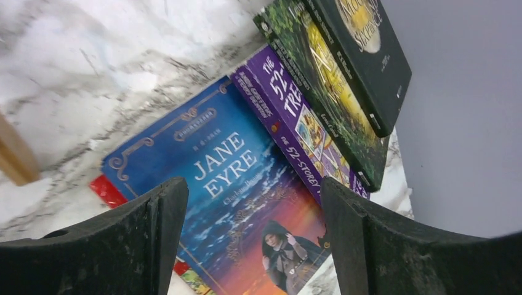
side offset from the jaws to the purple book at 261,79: right by 0.005 m
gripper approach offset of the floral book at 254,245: 0.005 m
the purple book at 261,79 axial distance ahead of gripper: 0.089 m
